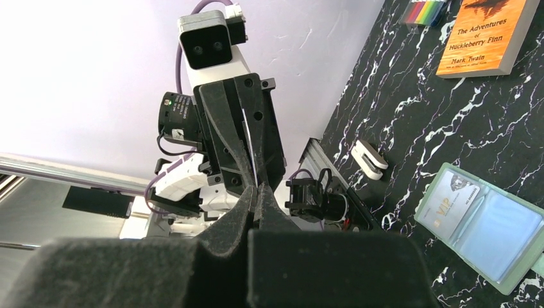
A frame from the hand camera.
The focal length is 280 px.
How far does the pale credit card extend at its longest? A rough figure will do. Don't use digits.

nine centimetres

